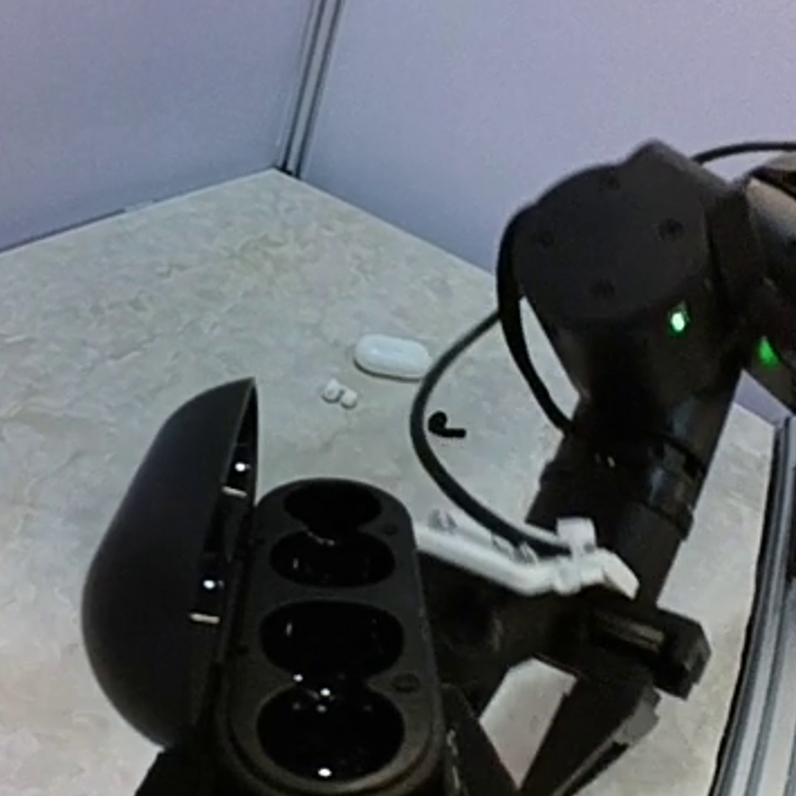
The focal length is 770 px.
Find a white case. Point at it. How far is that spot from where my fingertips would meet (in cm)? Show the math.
Where the fingertips would meet: at (326, 723), depth ≈ 9.3 cm
White case: at (393, 355), depth ≈ 64.7 cm
Forward = object depth − fingertip depth = 64.7 − 9.3 = 55.4 cm
Right of the fingertips ≈ 5.9 cm
Down from the fingertips ≈ -2.9 cm
Total distance = √(forward² + right² + down²) = √(55.4² + 5.9² + (-2.9)²) = 55.8 cm
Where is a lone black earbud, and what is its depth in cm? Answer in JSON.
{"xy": [440, 427], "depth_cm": 59.6}
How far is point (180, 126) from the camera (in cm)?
83.8
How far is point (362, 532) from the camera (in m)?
0.102
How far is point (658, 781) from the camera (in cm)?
35.8
